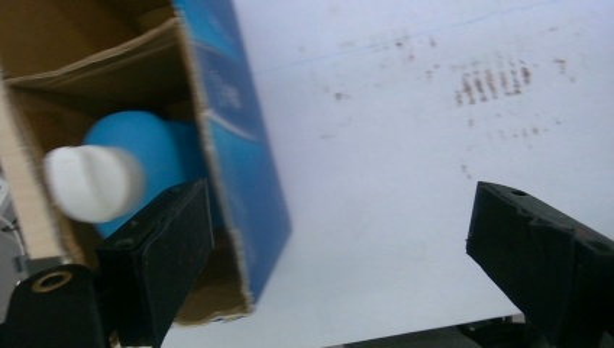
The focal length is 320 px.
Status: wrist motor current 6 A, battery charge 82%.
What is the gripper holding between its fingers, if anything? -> Nothing
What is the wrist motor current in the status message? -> 6 A
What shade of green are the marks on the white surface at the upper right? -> The marks on the white surface are brown, not green.
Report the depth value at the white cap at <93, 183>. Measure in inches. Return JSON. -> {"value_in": 5.1}
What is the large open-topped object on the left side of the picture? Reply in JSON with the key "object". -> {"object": "cardboard box"}
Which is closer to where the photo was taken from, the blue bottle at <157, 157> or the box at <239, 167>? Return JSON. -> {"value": "blue bottle"}
